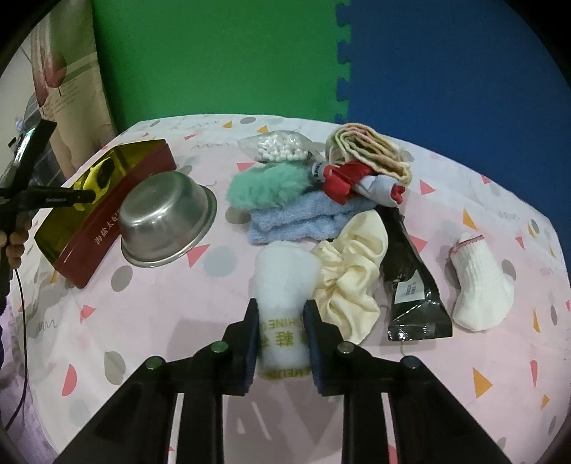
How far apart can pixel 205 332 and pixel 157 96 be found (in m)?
0.646

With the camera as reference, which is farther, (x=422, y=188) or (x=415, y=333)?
(x=422, y=188)

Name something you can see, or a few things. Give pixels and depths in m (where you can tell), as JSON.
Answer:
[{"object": "white knitted sock", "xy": [481, 286]}, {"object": "red-white cloth", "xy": [356, 181], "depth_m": 0.145}, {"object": "striped folded cloth", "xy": [371, 149], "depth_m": 0.162}, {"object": "black packet", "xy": [410, 278], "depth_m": 0.129}, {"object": "cream scrunchie", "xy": [351, 281], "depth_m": 0.129}, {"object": "upturned steel bowl", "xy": [165, 217], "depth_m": 0.185}]

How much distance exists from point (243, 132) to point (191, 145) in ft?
0.320

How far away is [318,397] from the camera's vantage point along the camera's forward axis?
122 mm

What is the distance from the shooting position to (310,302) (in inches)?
4.48

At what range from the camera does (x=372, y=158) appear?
0.527 ft

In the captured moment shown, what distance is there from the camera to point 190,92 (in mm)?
407

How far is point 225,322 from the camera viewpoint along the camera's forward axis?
6.23 inches

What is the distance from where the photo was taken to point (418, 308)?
0.108m

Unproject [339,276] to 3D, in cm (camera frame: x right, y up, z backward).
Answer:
(3.7, -1.9, -13.8)

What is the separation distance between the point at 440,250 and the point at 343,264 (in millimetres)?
130

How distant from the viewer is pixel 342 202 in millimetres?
155

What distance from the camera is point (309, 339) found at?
0.095 metres

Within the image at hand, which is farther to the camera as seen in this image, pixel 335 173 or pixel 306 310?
pixel 335 173

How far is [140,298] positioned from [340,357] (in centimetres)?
18.3

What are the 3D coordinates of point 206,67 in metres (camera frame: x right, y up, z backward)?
(-0.166, 0.396, -0.343)

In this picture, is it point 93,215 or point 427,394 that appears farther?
point 93,215
